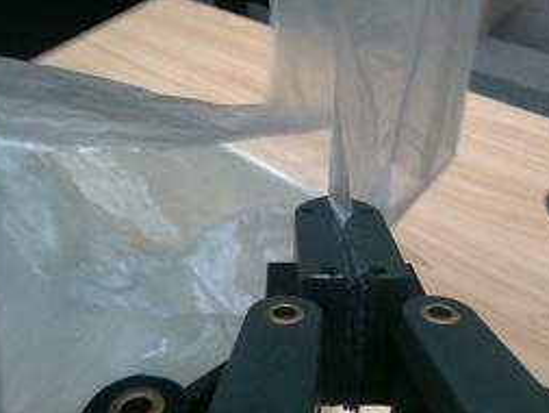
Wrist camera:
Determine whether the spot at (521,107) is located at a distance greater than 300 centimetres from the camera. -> Nope.
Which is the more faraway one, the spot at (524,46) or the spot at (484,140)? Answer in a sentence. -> Of the spot at (524,46) and the spot at (484,140), the camera is farther from the spot at (524,46).
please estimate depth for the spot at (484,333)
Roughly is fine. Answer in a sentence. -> From the lens, the spot at (484,333) is about 6 centimetres away.
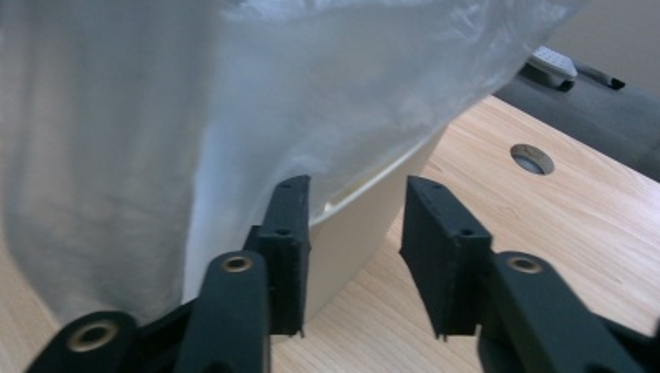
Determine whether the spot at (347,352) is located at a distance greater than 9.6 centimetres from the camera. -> Yep.
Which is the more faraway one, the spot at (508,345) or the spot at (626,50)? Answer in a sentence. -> Of the spot at (508,345) and the spot at (626,50), the camera is farther from the spot at (626,50).
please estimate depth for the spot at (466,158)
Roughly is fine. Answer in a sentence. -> From the lens, the spot at (466,158) is about 39 centimetres away.
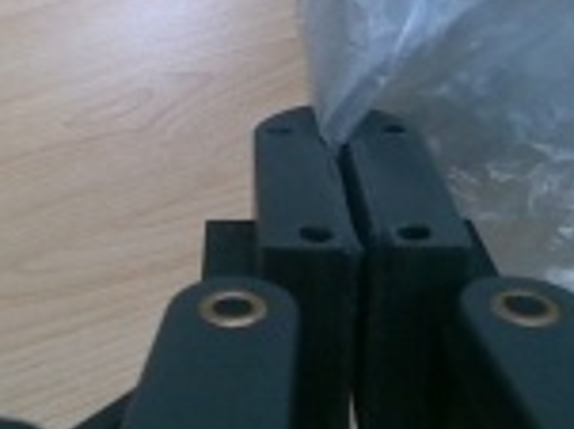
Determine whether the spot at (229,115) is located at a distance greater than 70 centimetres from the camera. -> Nope.
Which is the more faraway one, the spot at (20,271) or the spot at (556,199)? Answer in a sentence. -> Of the spot at (20,271) and the spot at (556,199), the camera is farther from the spot at (20,271).
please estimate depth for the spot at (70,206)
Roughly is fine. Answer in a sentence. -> From the lens, the spot at (70,206) is about 26 centimetres away.
